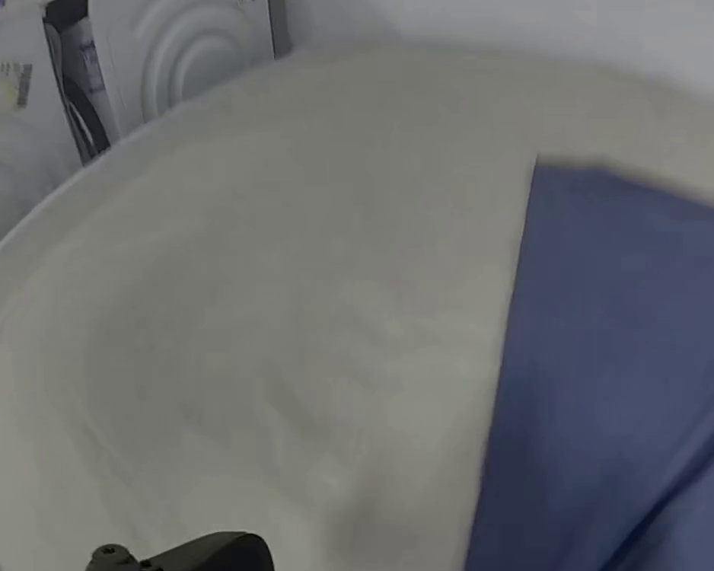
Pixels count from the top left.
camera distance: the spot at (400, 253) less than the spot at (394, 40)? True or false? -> true
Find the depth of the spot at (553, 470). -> 19.0 centimetres
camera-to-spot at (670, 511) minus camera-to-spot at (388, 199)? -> -24.8 centimetres
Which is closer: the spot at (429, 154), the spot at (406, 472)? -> the spot at (406, 472)
